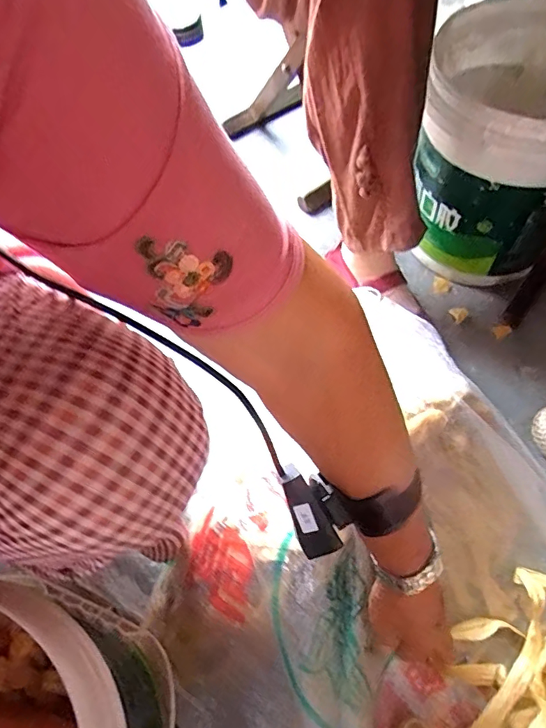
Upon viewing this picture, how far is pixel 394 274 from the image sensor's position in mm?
658

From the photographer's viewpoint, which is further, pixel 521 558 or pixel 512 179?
pixel 512 179

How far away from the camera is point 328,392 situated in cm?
26.4

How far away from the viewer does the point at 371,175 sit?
0.50 metres

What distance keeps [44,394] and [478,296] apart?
68.6 cm

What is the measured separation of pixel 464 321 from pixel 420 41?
1.323 ft

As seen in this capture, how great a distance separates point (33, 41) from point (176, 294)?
0.10m

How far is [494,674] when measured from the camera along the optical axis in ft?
1.52

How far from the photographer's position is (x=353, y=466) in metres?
0.29

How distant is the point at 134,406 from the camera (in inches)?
8.54

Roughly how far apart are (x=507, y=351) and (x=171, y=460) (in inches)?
24.20

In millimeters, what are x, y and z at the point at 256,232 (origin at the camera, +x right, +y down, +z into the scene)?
(-7, -56, 216)

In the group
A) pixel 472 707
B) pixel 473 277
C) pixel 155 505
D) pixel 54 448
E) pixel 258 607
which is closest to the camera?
pixel 54 448

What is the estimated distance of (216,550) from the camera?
1.401 feet

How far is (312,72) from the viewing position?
470 mm

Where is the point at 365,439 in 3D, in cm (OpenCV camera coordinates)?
(5.6, 4.7, 28.0)

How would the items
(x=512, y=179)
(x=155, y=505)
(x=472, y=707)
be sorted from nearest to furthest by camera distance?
(x=155, y=505), (x=472, y=707), (x=512, y=179)

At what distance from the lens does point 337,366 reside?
0.27 metres

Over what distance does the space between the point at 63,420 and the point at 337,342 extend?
0.468ft

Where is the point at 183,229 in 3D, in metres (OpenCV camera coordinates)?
(-0.034, -0.051, 0.193)

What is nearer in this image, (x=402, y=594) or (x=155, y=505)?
(x=155, y=505)

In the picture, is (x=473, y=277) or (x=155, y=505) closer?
(x=155, y=505)

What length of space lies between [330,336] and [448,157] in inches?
17.96
